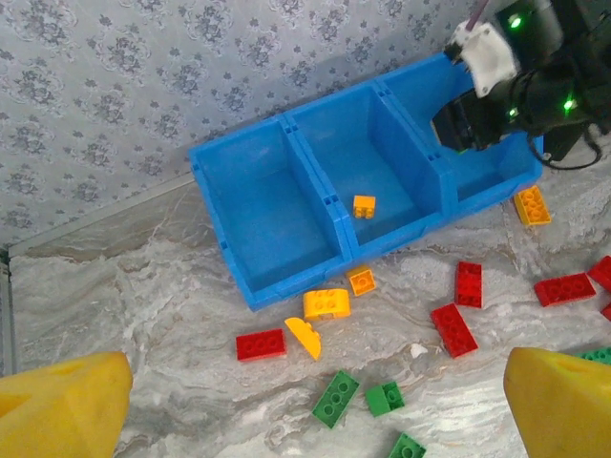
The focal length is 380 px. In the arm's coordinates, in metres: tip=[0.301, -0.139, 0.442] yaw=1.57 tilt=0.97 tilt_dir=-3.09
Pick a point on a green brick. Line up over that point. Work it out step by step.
Green brick: pixel (338, 395)
Where the gripper would land: (344, 430)
Gap right in the picture ≈ -0.005 m
Gap up in the picture ≈ 0.038 m
Picture right, in the arm's axes = (cos(yaw), sin(yaw)) = (cos(1.57), sin(1.57)) = (0.001, 1.000)
Picture up, in the arm's axes = (-sin(yaw), cos(yaw)) = (-1.000, 0.001)
Move = gap right · picture right + gap up · picture up = -0.005 · (0.001, 1.000) + 0.038 · (-1.000, 0.001) = (-0.038, -0.005) m
Goal = tip + move = (0.301, -0.139) + (-0.038, -0.005) = (0.263, -0.144) m
Distance to move = √((-0.038)² + (-0.005)²) = 0.038 m
Lined up to begin with (within 0.02 m)? 0.038 ≥ 0.02, so no
